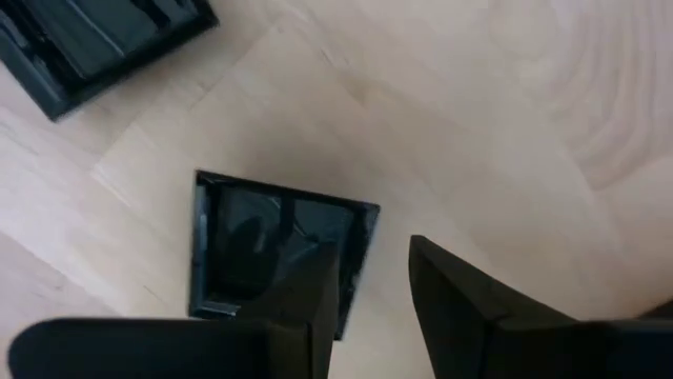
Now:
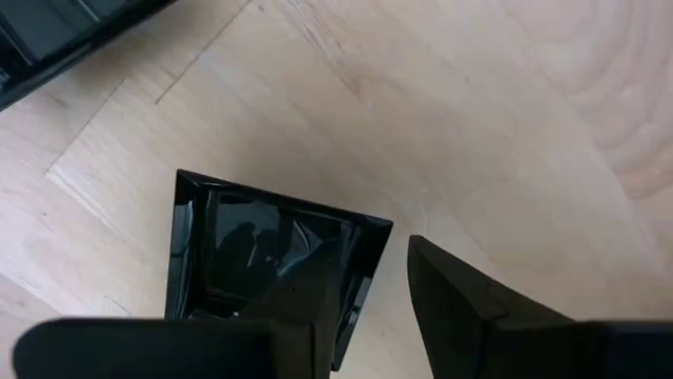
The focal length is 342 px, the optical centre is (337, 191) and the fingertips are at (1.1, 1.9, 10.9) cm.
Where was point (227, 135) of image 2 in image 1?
[247, 136]
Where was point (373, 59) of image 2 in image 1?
[373, 70]
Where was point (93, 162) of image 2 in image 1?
[129, 161]
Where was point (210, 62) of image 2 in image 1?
[237, 75]
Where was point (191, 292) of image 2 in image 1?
[209, 278]
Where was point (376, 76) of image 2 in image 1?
[374, 83]
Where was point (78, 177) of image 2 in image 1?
[116, 174]
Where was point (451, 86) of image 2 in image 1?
[436, 91]
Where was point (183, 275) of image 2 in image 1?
[202, 263]
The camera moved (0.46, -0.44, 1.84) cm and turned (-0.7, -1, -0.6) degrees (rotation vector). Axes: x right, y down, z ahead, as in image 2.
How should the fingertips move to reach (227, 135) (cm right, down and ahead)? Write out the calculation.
Match in image 1: (247, 136)
Lens distortion: small
With the camera's turn undone = (247, 136) rotated by (0.7, 1, 0.6) degrees = (254, 131)
Disparity in x = 254 - 227 = 27 px
Pixels from centre = 254 - 337 = -83 px
Depth = (focal length * move right - pixels from centre * move ahead) / disparity = (342 * 0.46 - (-83) * 1.84) / 27 = (157.32 - (-152.72)) / 27 = 310.04 / 27 = 11.5 cm
Right of the camera = (x - centre x) * depth / focal length = (227 - 337) * 11.5 / 342 = -3.7 cm
Down from the camera = (y - centre y) * depth / focal length = (135 - 191) * 11.5 / 342 = -1.9 cm
From the fingertips = (right, down, depth) - fingertips = (-3.7, -1.9, 11.5) - (1.1, 1.9, 10.9) = (-4.8, -3.8, 0.6) cm
Between the fingers? no
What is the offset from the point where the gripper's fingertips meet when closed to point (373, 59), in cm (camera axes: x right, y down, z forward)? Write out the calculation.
Match in image 1: (373, 70)
Lens distortion: small
With the camera's turn undone = (373, 70) rotated by (0.7, 1, 0.6) degrees = (381, 65)
Disparity in x = 381 - 373 = 8 px, too small to triangulate
Depth ~ 10.1 cm
Right of the camera = (x - centre x) * depth / focal length = (373 - 337) * 10.1 / 342 = 1.1 cm
Down from the camera = (y - centre y) * depth / focal length = (59 - 191) * 10.1 / 342 = -3.9 cm
From the fingertips = (right, down, depth) - fingertips = (1.1, -3.9, 10.1) - (1.1, 1.9, 10.9) = (0.0, -5.8, -0.8) cm
Between the fingers? no
